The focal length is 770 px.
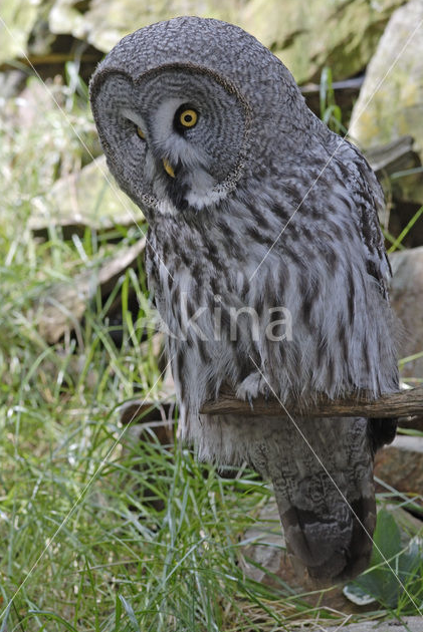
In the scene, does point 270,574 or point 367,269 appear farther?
point 270,574

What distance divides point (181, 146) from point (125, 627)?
1.37 m

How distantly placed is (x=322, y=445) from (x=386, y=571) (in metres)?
0.52

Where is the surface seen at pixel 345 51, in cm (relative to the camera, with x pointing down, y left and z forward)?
(-166, -84, 484)

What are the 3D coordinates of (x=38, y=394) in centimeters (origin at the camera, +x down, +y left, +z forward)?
(41, 91, 404)

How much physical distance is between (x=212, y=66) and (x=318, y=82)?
10.3 feet

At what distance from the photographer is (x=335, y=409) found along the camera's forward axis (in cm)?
200

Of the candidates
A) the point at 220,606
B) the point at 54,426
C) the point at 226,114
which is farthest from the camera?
the point at 54,426

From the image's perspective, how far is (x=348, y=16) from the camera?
15.6ft

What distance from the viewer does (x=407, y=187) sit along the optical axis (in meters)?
4.20

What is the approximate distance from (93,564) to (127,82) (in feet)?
5.57

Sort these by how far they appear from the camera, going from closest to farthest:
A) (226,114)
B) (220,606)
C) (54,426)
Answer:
(226,114) → (220,606) → (54,426)

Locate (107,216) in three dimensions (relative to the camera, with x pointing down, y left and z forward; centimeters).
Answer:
(-65, 68, 499)

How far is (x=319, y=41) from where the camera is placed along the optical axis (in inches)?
189

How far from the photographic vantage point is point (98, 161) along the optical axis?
535 centimetres

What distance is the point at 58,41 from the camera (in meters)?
5.98

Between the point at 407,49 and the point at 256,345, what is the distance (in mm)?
2899

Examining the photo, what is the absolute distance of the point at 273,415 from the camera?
2.18m

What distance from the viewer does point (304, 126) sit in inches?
84.2

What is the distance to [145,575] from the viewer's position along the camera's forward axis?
2.83 metres

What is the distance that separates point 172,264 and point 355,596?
133 centimetres

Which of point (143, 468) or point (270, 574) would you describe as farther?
point (143, 468)

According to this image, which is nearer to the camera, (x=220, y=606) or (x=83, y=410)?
(x=220, y=606)
